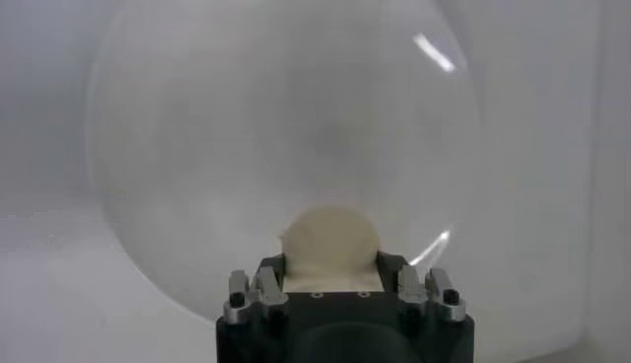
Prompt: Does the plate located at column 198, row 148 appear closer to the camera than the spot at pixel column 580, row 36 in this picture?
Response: yes

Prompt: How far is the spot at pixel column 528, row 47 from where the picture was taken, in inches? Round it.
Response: 13 inches

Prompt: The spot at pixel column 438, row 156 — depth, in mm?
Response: 299 millimeters

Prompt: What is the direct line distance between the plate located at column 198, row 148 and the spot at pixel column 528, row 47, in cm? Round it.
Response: 33 centimeters

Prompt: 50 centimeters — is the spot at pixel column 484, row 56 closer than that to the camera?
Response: yes

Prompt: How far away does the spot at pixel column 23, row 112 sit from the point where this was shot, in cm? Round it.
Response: 23 centimeters

